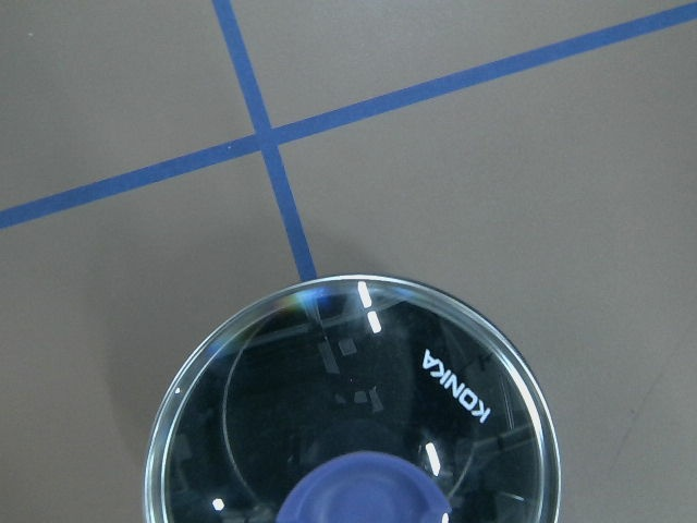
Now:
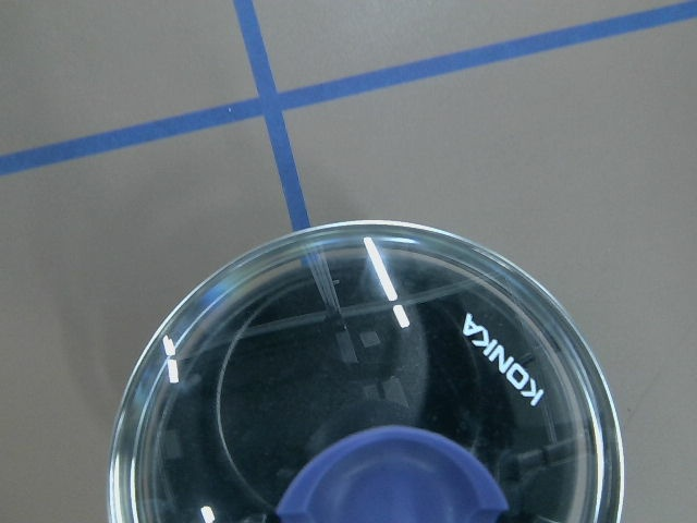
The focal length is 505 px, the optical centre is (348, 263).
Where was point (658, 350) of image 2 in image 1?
[658, 351]
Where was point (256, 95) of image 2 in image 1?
[253, 132]
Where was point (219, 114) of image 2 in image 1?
[220, 152]
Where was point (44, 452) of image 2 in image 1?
[74, 475]
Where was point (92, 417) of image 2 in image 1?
[116, 440]
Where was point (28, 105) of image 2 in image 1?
[47, 155]
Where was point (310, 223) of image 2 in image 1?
[310, 248]
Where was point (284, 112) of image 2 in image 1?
[280, 146]
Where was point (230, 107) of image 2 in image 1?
[229, 145]
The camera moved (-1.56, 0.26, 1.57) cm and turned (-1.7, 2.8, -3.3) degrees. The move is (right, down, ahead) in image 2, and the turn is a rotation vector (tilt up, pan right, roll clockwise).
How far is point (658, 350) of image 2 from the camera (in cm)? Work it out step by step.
Match in image 1: (658, 351)
Lens distortion: small
Without the rotation = (658, 351) rotated by (1.7, -2.8, 3.3) degrees = (619, 350)
Disparity in x = 619 − 658 = -39 px
Pixels from centre = 619 − 348 = 271 px
Depth = (focal length × move right − pixels from centre × move ahead) / disparity = (505 × (-1.56) − 271 × 1.57) / (-39) = (-787.8 − 425.47) / (-39) = -1213.27 / (-39) = 31.1 cm
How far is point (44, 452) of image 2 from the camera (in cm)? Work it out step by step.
Match in image 1: (74, 475)
Lens distortion: small
Without the rotation = (74, 475) rotated by (1.7, -2.8, 3.3) degrees = (33, 446)
Disparity in x = 33 − 44 = -11 px
Pixels from centre = 33 − 348 = -315 px
Depth = (focal length × move right − pixels from centre × move ahead) / disparity = (505 × (-1.56) − (-315) × 1.57) / (-11) = (-787.8 − (-494.55)) / (-11) = -293.25 / (-11) = 26.7 cm
